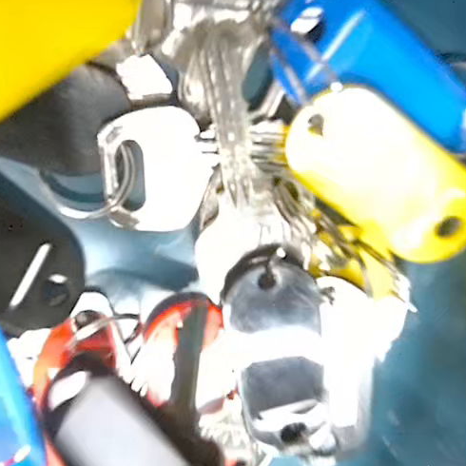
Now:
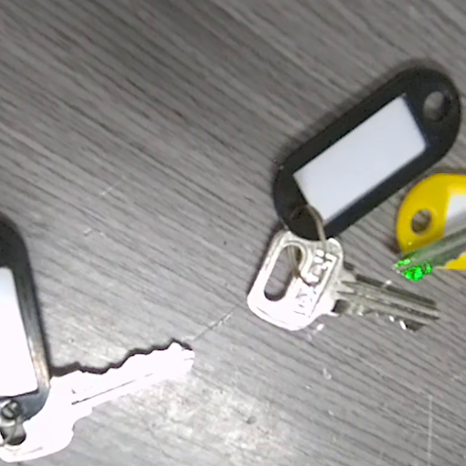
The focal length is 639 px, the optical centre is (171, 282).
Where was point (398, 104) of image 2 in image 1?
out of view
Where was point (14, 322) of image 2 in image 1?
out of view
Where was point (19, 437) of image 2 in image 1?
out of view
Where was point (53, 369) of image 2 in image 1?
out of view
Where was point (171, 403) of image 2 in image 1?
out of view
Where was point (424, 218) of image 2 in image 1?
out of view
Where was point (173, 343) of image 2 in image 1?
out of view
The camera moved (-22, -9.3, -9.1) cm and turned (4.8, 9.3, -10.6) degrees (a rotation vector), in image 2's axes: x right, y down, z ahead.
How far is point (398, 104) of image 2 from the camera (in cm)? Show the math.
Match in image 1: out of view, so can't triangulate
Depth by eye ≈ 14.5 cm
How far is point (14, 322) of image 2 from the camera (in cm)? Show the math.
Match in image 1: out of view, so can't triangulate
Depth by eye ≈ 14.5 cm
